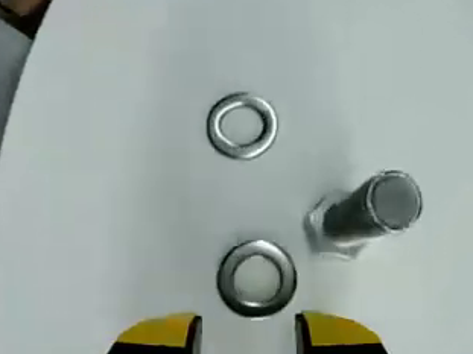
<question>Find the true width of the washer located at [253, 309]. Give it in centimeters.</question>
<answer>The washer located at [253, 309]: about 3.6cm.</answer>
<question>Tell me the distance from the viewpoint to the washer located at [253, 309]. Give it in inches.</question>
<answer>The depth is 5.4in.</answer>
